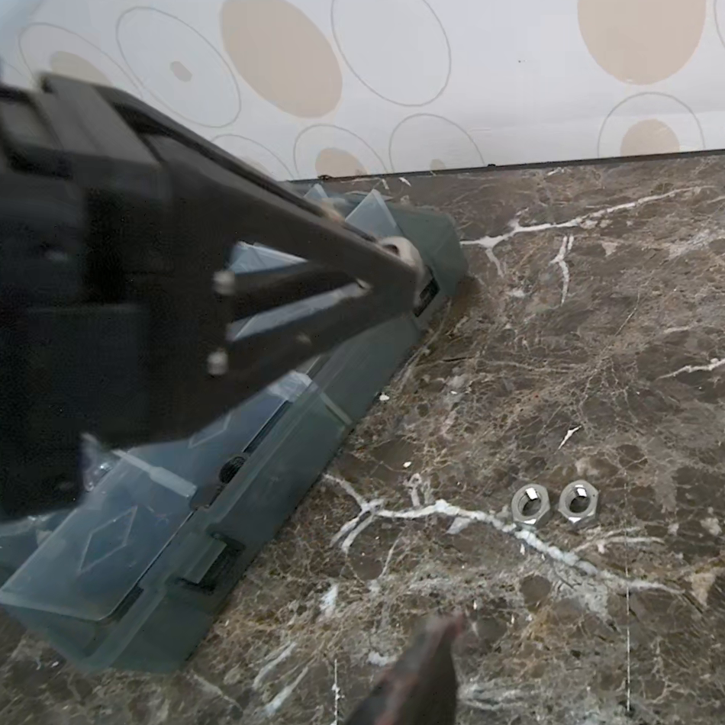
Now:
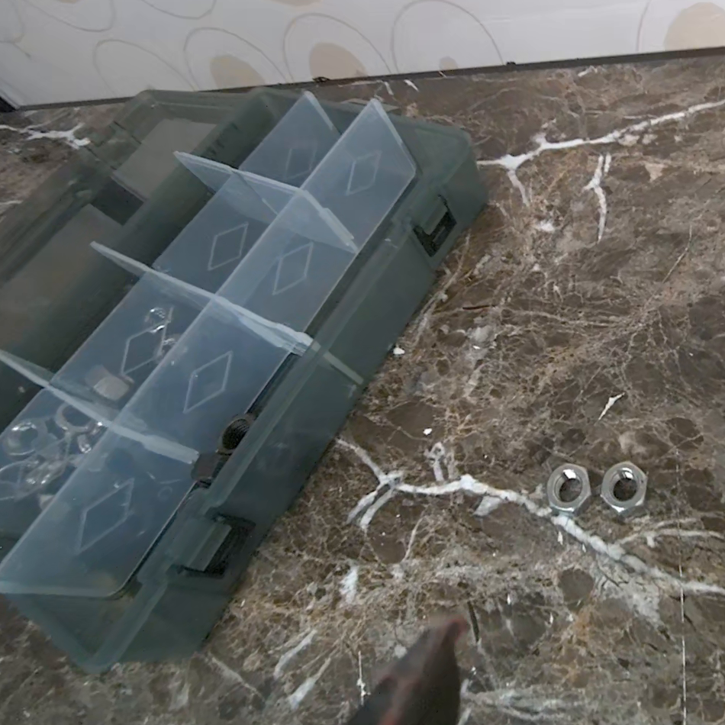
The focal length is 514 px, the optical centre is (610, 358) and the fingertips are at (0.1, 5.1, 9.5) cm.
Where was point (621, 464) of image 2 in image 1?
[575, 483]
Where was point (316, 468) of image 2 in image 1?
[303, 500]
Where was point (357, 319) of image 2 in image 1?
[350, 366]
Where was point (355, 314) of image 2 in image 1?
[349, 361]
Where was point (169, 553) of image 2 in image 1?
[169, 564]
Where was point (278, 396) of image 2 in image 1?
[272, 435]
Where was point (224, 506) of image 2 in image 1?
[222, 524]
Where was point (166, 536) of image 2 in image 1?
[162, 558]
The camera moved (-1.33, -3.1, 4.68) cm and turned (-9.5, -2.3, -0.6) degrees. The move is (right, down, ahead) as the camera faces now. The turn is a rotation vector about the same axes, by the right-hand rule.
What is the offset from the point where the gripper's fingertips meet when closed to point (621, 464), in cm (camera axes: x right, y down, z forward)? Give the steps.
Same point in image 1: (575, 483)
Lens distortion: small
Corrected for the turn = (575, 483) rotated by (9.5, 2.3, 0.6) degrees = (596, 395)
Parallax in y = 395 - 464 = -69 px
Pixels from centre = 395 - 358 = 37 px
Depth = (focal length × move down - pixels from centre × move ahead) / parallax = (514 × (-3.1) - 37 × 4.68) / (-69) = (-1593.4 - 173.16) / (-69) = -1766.56 / (-69) = 25.6 cm
Right of the camera ≈ 0.5 cm
Down from the camera ≈ 4.9 cm
From the fingertips = (right, down, depth) - fingertips = (0.5, 4.9, 25.6) - (0.1, 5.1, 9.5) = (0.4, -0.2, 16.1) cm
Would closing now pinch that exact spot? no
